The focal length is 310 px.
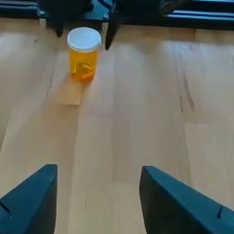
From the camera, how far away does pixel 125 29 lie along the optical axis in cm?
55.6

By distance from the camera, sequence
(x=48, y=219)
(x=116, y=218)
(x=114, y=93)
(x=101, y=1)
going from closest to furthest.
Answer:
(x=48, y=219), (x=116, y=218), (x=114, y=93), (x=101, y=1)

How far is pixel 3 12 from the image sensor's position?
0.54 m

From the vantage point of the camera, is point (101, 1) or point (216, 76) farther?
point (101, 1)

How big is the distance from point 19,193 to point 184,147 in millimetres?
356

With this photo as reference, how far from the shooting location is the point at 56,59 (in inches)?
19.38

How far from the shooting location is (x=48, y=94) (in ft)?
1.46

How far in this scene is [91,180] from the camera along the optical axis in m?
0.37

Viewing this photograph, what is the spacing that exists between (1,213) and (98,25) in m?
0.51

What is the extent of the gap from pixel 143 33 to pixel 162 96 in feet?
0.48

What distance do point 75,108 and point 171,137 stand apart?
136 millimetres

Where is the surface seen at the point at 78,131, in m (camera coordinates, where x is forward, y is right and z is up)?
(0.410, -0.053, -0.020)

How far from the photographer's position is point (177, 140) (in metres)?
0.42

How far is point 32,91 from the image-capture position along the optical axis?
0.45 meters

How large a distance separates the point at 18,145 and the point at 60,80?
0.419ft

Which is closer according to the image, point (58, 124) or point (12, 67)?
point (58, 124)

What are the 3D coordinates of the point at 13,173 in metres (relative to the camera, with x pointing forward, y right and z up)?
(0.361, -0.126, -0.068)

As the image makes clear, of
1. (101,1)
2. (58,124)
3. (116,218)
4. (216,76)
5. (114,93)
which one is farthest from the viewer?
(101,1)

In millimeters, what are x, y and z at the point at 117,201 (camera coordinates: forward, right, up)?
(356, -1, -97)

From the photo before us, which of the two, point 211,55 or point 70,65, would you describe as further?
point 211,55

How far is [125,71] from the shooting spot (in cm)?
49.0

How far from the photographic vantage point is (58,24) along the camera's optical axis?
417mm

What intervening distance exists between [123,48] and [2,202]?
47.4cm
